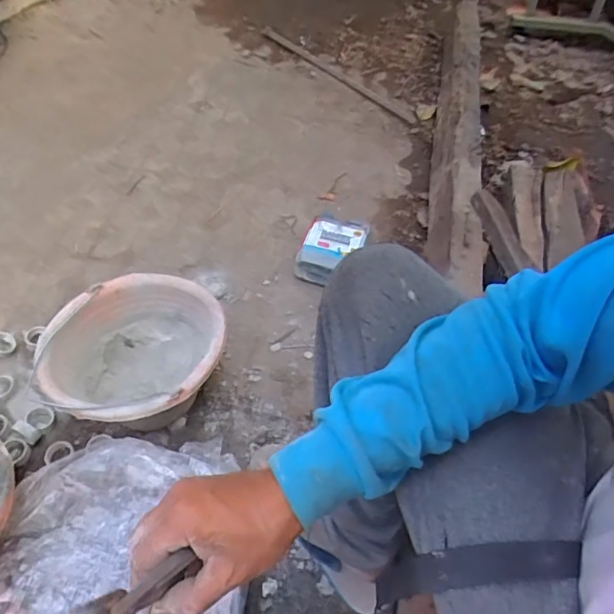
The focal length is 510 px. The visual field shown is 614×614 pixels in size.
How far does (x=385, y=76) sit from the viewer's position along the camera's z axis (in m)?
1.46

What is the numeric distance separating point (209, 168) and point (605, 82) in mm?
1115

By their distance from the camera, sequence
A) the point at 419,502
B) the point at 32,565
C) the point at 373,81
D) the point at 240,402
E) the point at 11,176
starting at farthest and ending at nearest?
the point at 373,81 > the point at 11,176 > the point at 240,402 > the point at 32,565 > the point at 419,502

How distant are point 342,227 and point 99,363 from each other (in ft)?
1.72

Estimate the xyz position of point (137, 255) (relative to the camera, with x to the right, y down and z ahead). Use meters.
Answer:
(-0.354, -0.106, 1.071)

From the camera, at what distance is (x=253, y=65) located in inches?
59.82

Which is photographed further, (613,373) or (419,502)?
(419,502)

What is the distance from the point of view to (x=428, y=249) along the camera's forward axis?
103.3cm

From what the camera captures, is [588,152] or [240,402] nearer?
[240,402]

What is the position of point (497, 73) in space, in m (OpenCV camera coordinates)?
(0.528, -0.649, 1.429)

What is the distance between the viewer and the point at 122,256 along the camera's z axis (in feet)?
3.54

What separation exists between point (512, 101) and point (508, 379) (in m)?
1.22

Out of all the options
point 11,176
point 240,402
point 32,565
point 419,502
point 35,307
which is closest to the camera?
point 419,502

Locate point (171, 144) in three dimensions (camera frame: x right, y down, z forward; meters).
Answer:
(-0.353, -0.423, 1.338)

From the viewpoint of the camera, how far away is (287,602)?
70.8 cm

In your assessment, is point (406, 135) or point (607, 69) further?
point (607, 69)

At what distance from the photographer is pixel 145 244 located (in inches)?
42.54

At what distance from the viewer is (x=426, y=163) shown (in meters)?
1.25

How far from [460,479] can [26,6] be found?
2022mm

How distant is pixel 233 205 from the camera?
3.850 feet

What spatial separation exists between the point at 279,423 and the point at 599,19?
1448 millimetres

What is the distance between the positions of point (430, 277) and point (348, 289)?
76mm

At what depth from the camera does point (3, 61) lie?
152.6 cm
